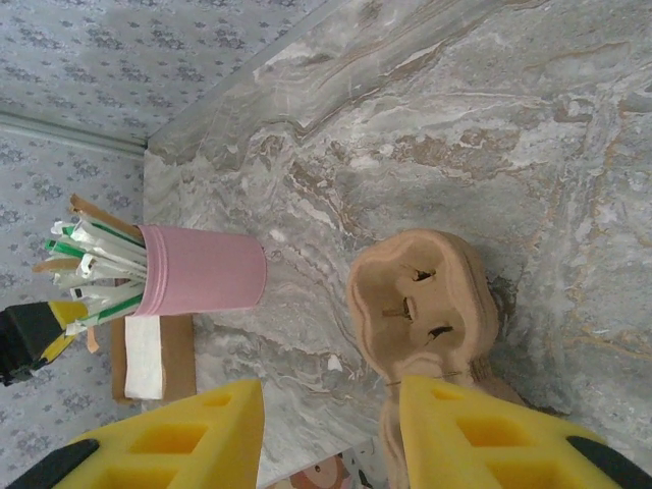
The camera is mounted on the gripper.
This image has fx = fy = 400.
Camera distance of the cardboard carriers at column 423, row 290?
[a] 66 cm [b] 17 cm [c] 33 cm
c
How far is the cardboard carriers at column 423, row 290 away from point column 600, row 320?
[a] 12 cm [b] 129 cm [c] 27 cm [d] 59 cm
a
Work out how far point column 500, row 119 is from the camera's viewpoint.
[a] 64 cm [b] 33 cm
b
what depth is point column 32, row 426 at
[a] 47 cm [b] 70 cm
b
